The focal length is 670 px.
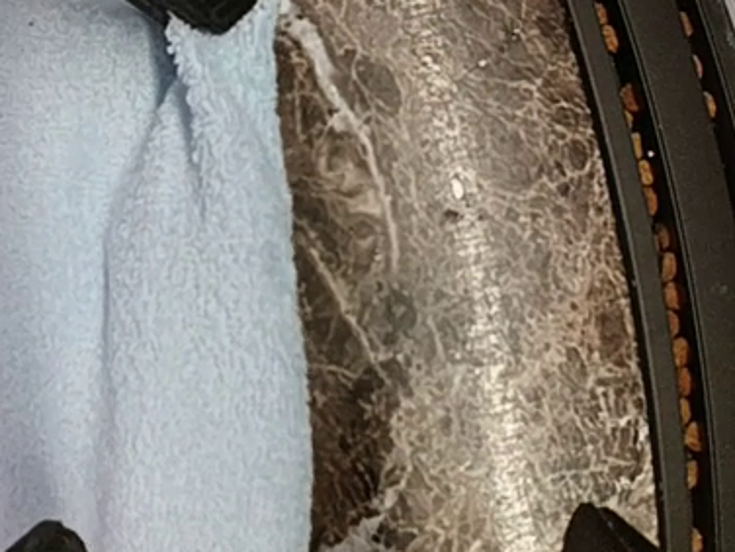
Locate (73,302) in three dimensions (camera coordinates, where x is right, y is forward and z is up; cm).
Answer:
(-6.4, 13.8, -0.7)

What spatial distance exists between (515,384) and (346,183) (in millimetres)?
64

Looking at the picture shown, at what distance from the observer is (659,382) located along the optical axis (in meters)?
0.167

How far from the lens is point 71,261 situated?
0.138 meters

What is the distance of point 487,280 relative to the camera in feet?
0.529

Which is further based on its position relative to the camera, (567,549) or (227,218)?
(227,218)

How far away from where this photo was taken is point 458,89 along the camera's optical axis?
163mm

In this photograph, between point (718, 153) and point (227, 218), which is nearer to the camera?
point (227, 218)

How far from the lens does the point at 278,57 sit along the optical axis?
157 mm

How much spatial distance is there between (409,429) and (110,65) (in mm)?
110

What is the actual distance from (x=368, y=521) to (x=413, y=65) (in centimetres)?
11.2

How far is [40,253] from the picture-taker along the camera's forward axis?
0.138m

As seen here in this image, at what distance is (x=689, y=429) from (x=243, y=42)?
0.152m

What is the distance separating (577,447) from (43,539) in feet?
0.416

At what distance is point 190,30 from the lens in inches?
5.14

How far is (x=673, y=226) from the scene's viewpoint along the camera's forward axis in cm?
17.2

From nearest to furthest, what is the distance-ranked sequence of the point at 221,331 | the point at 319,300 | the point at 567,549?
the point at 567,549 < the point at 221,331 < the point at 319,300

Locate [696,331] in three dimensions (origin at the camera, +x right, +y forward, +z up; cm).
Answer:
(9.0, 16.9, -1.7)

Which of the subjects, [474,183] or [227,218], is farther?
[474,183]

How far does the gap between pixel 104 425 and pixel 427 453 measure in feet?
0.243

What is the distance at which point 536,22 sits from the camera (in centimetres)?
16.7

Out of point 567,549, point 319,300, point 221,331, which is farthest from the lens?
point 319,300

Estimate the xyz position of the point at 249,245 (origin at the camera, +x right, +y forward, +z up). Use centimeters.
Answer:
(-2.3, 12.9, 0.6)
